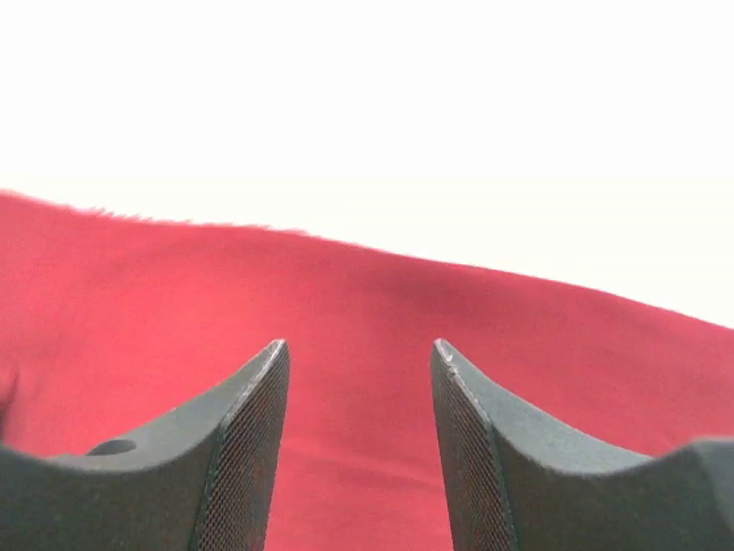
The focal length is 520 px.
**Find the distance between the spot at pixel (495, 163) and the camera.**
229 mm.

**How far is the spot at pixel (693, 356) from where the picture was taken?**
223 mm.

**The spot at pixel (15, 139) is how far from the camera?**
276 mm.

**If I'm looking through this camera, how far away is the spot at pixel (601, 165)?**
221 mm.

